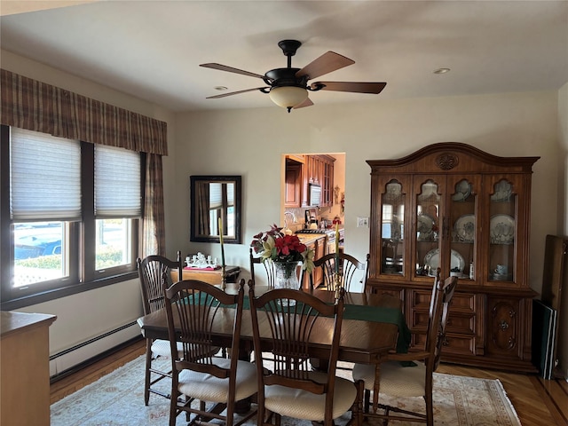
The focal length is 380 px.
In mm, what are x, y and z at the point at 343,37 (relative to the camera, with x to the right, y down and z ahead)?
(400, -1189, 2586)

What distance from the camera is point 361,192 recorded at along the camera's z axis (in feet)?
14.2

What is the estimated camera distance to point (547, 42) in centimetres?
263

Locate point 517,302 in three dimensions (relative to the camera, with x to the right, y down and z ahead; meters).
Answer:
(2.16, 0.83, 3.53)

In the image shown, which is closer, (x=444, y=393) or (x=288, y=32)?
(x=288, y=32)

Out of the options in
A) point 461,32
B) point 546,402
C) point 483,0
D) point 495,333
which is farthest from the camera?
point 495,333

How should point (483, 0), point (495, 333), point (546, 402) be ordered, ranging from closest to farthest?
point (483, 0) < point (546, 402) < point (495, 333)

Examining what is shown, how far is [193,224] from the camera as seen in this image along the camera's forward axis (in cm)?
488

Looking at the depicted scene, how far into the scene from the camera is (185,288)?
2.11 metres

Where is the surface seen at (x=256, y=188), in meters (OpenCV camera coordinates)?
(-0.34, -0.30, 4.69)

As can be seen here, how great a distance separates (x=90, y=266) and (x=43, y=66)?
1801 millimetres

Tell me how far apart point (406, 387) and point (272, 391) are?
79 centimetres

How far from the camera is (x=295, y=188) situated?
20.5ft

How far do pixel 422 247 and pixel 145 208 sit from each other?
3.04m

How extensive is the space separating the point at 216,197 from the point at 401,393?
3.28m

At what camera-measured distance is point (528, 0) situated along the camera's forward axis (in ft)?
6.81

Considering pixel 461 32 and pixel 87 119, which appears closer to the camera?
pixel 461 32

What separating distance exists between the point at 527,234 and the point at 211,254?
3.47m

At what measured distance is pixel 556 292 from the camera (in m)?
3.41

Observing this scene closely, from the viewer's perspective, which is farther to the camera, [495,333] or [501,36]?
[495,333]

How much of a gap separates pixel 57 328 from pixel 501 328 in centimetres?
400

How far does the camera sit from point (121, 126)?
386 centimetres

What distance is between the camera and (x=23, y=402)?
1755 mm
